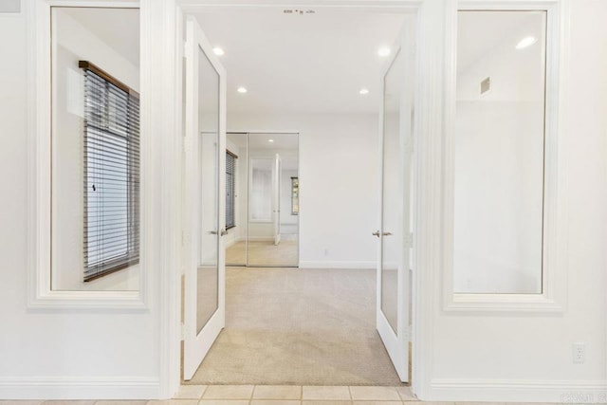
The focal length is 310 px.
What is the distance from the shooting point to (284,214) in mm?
6016

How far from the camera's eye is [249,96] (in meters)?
4.46

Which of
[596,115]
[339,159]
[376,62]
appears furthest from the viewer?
[339,159]

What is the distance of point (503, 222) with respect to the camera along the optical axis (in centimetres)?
225

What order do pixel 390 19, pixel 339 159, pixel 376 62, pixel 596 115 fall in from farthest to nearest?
1. pixel 339 159
2. pixel 376 62
3. pixel 390 19
4. pixel 596 115

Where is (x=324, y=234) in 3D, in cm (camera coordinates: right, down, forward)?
(37, 56, 541)

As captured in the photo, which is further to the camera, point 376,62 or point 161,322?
point 376,62

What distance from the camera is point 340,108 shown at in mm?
5023

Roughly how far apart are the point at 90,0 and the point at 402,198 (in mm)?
2263

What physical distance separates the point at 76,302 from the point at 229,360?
1085 mm

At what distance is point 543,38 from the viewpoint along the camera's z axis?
6.19 ft

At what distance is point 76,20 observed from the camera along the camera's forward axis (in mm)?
2023

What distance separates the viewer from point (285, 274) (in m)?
4.91

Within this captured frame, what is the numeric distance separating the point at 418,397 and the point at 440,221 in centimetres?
106

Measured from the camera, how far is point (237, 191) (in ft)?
20.5

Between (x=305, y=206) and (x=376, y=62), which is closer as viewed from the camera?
(x=376, y=62)

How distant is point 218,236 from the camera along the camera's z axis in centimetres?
256

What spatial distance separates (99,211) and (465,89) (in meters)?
2.85

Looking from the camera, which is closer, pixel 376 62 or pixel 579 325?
pixel 579 325

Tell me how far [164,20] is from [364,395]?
2.54 meters

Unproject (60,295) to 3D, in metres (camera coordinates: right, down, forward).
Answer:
(-1.44, 0.55, 1.84)

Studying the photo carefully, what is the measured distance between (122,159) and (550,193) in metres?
2.97

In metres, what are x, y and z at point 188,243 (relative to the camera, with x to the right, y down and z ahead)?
(-0.75, 0.27, 2.03)
